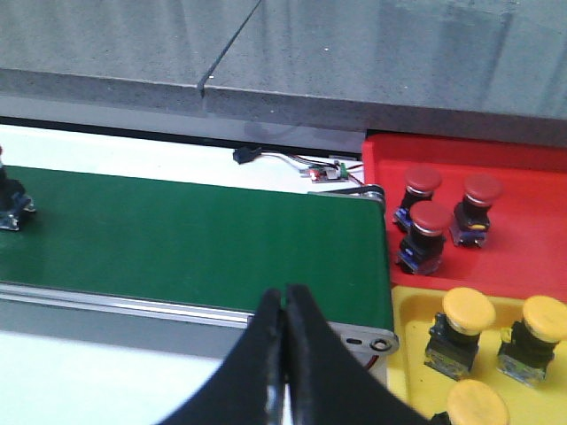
nearer of the surface at (60, 240) and the surface at (128, 111):
surface at (60, 240)
camera-nearest of the surface at (355, 386) and the surface at (195, 234):
surface at (355, 386)
the surface at (470, 80) z-depth (m):
0.595
the surface at (169, 196) distance to camera (m):
0.434
the surface at (152, 131) observed depth (m):
0.647
